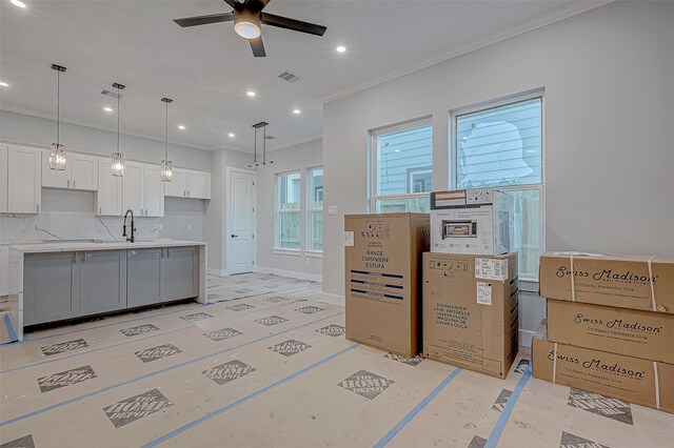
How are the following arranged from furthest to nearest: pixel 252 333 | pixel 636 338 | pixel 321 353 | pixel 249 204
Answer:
pixel 249 204, pixel 252 333, pixel 321 353, pixel 636 338

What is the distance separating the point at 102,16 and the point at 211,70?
3.92 feet

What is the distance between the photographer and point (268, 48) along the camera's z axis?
11.4 ft

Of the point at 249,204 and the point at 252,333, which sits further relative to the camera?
the point at 249,204

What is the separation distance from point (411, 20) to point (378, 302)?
106 inches

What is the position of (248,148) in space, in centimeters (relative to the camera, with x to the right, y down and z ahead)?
(-217, -184, 767)

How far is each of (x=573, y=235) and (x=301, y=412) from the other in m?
2.68

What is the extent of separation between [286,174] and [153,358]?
5320 mm

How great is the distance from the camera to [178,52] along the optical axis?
351 cm

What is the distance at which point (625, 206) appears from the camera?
2570 millimetres

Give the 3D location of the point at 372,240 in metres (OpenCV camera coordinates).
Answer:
(0.34, 0.16, 3.02)

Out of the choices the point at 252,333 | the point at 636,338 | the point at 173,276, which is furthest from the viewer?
the point at 173,276

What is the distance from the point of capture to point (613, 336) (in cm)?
212

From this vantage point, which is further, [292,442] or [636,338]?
[636,338]

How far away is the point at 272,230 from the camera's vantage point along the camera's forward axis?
7590mm

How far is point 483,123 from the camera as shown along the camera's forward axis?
3461 mm

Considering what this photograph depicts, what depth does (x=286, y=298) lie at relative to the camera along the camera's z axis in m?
5.01

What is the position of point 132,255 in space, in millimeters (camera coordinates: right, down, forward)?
(-2662, 404, 4086)

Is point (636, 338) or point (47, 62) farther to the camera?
point (47, 62)

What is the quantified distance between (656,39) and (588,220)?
1.49 meters

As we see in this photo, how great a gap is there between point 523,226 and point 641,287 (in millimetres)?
1188

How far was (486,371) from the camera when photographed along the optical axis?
2418 mm

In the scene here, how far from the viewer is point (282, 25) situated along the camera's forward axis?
256 cm
